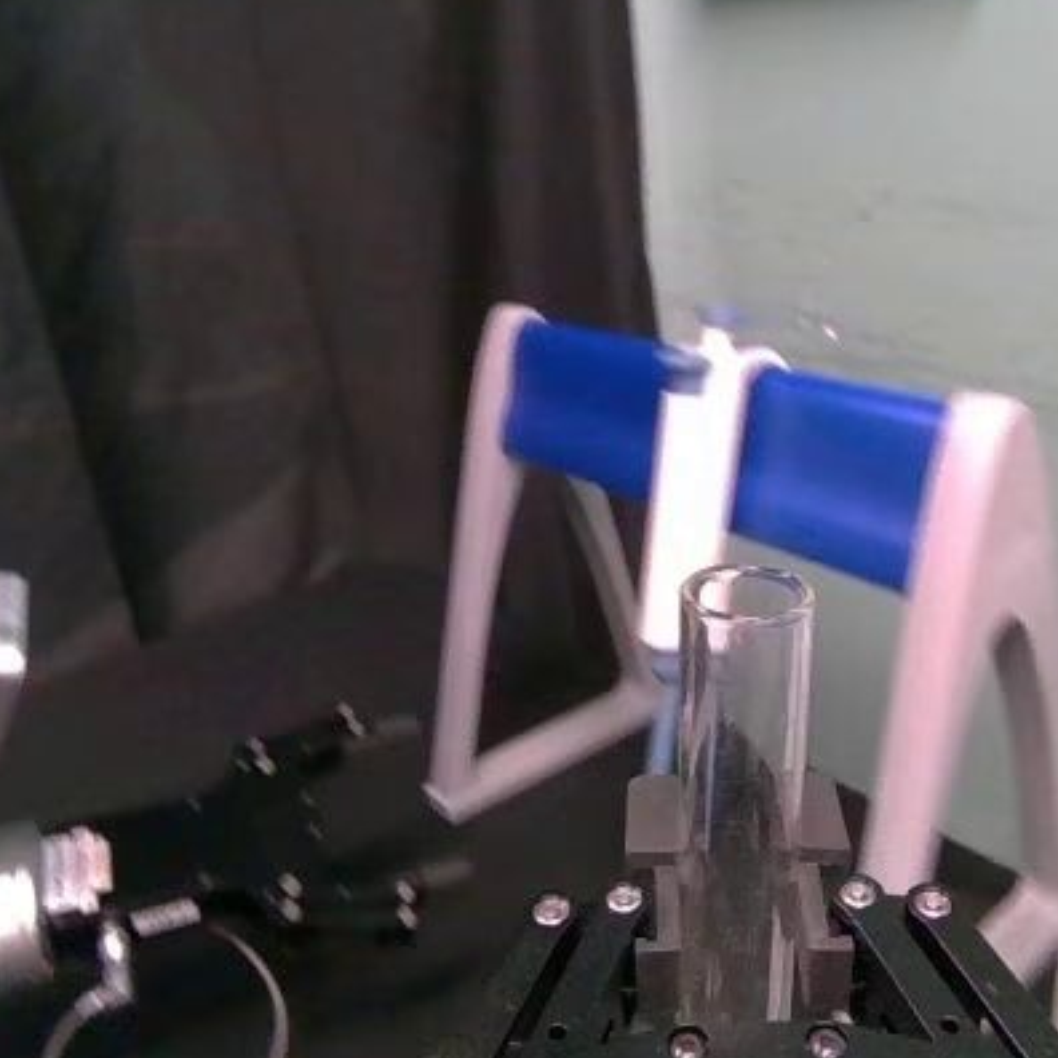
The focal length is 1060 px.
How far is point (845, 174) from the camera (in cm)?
81.4
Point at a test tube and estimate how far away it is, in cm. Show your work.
Position in the image: (725, 597)
Endpoints: (683, 795), (801, 797)
Span in the image = sqrt((801 - 683)**2 + (797 - 795)**2) = 118 px
Physical span ~ 1.6 cm
Distance from the camera = focal length * physical span / span in the image = 1060 * 1.6 / 118 = 14.4 cm
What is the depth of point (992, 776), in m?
0.90
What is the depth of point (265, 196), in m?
0.77
